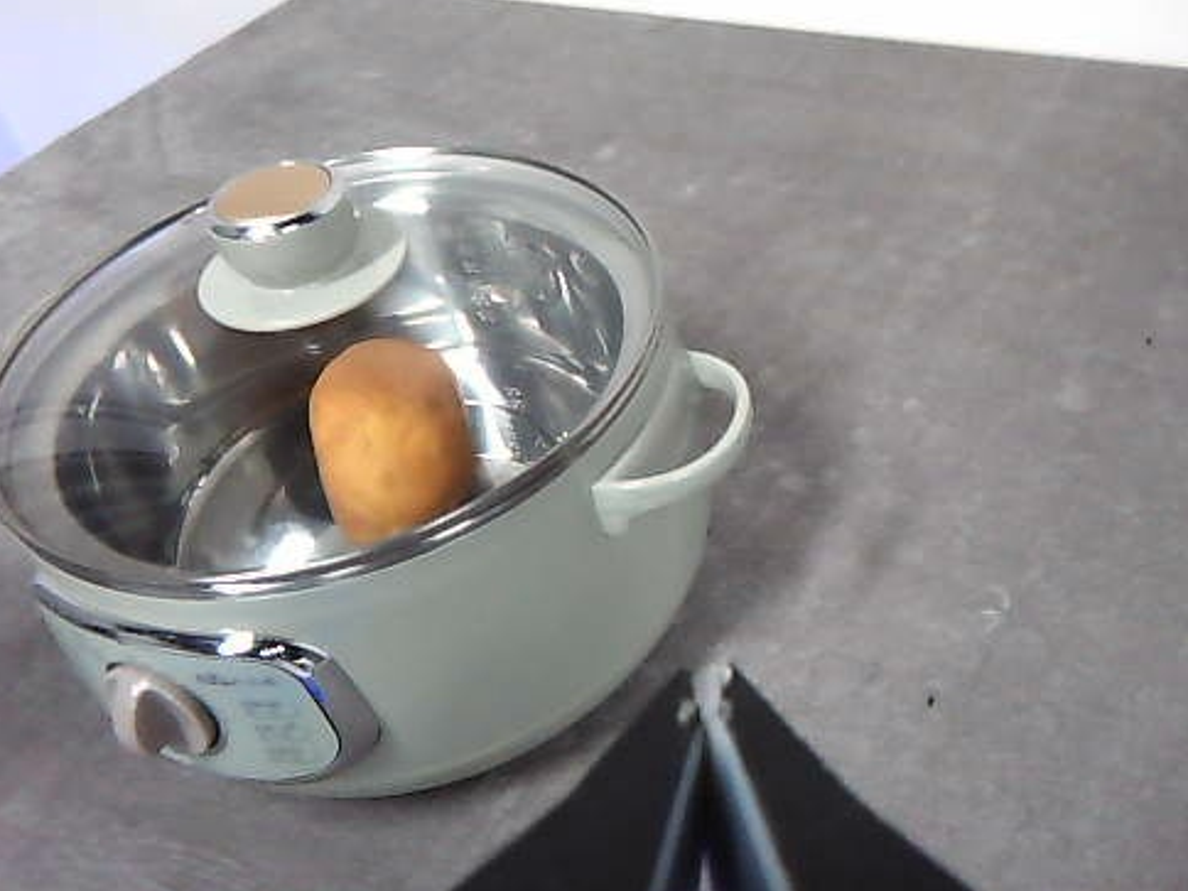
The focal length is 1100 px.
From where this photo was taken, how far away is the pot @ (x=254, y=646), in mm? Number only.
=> 330
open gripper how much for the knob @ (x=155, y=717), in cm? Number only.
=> 2.8
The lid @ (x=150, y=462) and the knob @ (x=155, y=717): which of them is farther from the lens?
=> lid
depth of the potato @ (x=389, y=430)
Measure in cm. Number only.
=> 40.9
